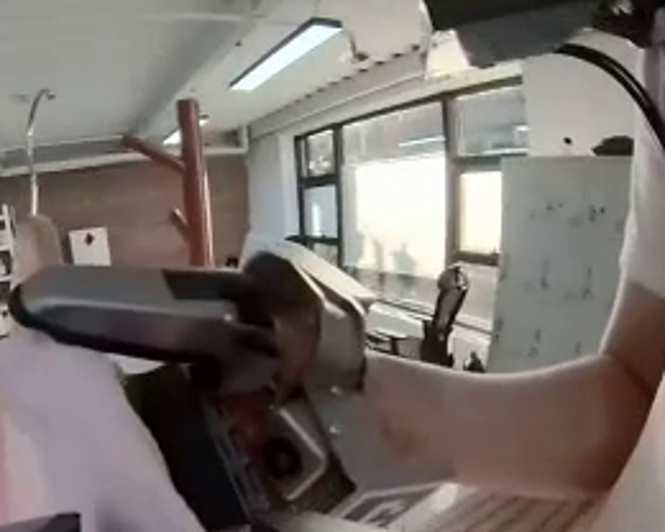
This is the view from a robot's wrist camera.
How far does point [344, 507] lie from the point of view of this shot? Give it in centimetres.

about 13.9 centimetres

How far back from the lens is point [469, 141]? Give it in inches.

about 156.1 inches

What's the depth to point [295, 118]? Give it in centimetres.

about 513.4 centimetres

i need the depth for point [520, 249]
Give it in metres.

about 2.821 metres

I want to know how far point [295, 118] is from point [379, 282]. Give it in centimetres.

about 234.9 centimetres

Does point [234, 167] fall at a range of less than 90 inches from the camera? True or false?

false

